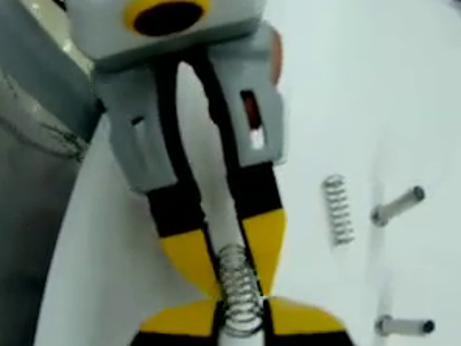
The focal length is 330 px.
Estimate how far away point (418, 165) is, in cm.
26.6
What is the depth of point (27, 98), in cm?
24.8
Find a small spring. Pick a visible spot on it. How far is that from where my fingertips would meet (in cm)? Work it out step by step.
Where the fingertips would meet: at (253, 295), depth ≈ 12.5 cm
Small spring: at (334, 187), depth ≈ 24.3 cm
Ahead = object depth - fingertip depth = 24.3 - 12.5 = 11.8 cm
Right of the fingertips ≈ 6.5 cm
Down from the fingertips ≈ -2.9 cm
Total distance = √(ahead² + right² + down²) = √(11.8² + 6.5² + (-2.9)²) = 13.8 cm
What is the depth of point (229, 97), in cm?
14.4
